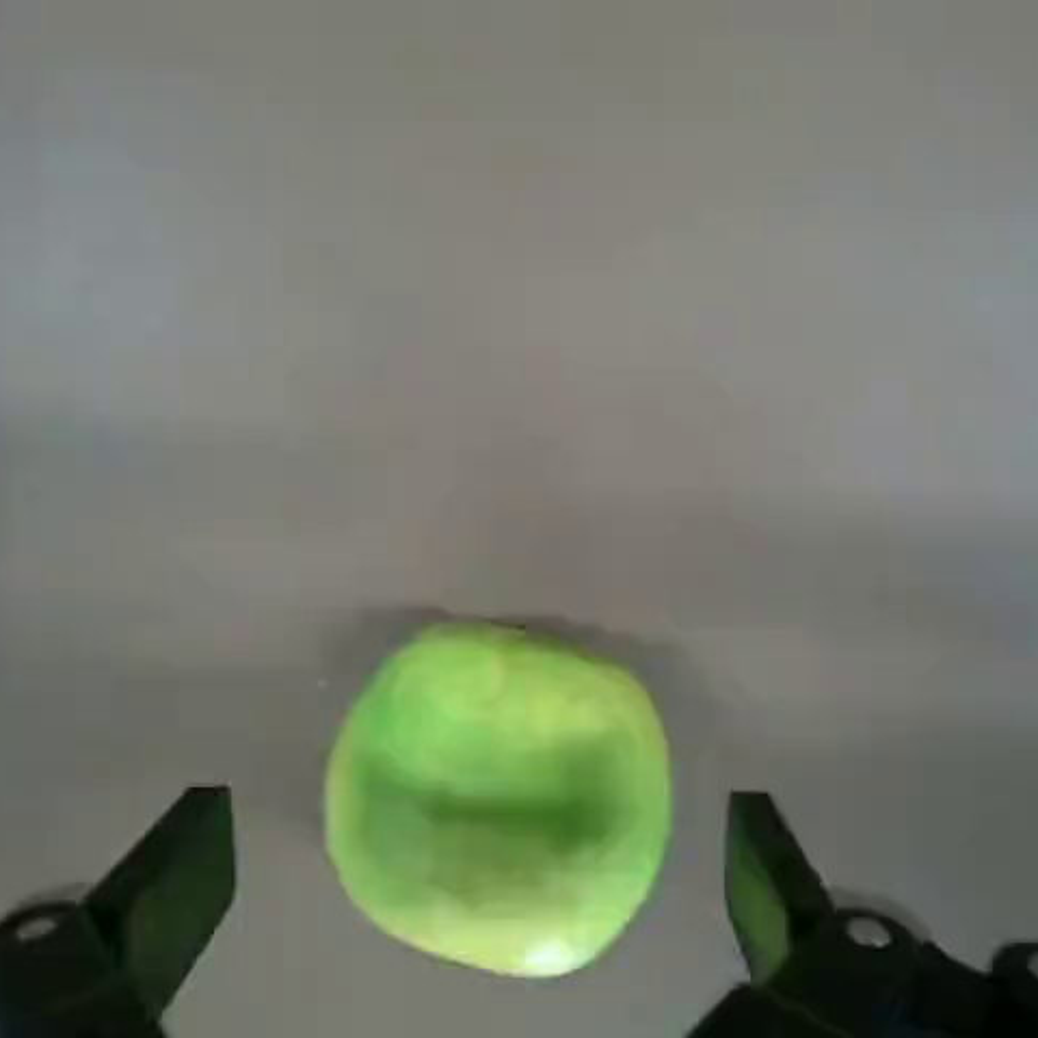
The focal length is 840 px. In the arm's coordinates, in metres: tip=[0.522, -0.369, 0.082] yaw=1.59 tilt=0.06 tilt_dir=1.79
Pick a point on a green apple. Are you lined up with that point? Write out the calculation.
Green apple: pixel (498, 788)
Spot straight below the gripper: (486, 758)
Gap right in the picture ≈ 0.003 m
Gap up in the picture ≈ -0.005 m
Picture right, in the arm's axes = (cos(yaw), sin(yaw)) = (cos(1.59), sin(1.59)) = (-0.019, 1.000)
Picture up, in the arm's axes = (-sin(yaw), cos(yaw)) = (-1.000, -0.019)
Move = gap right · picture right + gap up · picture up = 0.003 · (-0.019, 1.000) + (-0.005) · (-1.000, -0.019) = (0.005, 0.003) m
New position = tip + move = (0.522, -0.369) + (0.005, 0.003) = (0.527, -0.366) m
Length of the move = √(0.005² + 0.003²) = 0.006 m
Lined up (within 0.02 m)? 0.006 < 0.02, so yes
